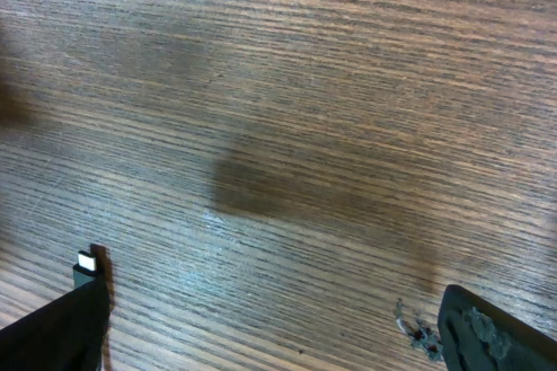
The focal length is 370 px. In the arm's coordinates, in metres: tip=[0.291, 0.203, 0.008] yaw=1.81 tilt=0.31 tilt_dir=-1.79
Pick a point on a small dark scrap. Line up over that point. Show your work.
Small dark scrap: at (425, 337)
Spot straight below the gripper: (293, 261)
Gap right in the picture: about 0.041 m
Gap up in the picture: about -0.018 m
Picture right, in the arm's axes = (cos(yaw), sin(yaw)) = (cos(1.81), sin(1.81)) = (-0.237, 0.972)
Picture up, in the arm's axes = (-sin(yaw), cos(yaw)) = (-0.972, -0.237)
Move = gap right * picture right + gap up * picture up = 0.041 * (-0.237, 0.972) + (-0.018) * (-0.972, -0.237) = (0.008, 0.044) m
New position = tip + move = (0.291, 0.203) + (0.008, 0.044) = (0.299, 0.247) m
Length of the move = sqrt(0.008^2 + 0.044^2) = 0.045 m
Lined up already (within 0.02 m)? 0.045 >= 0.02, so no
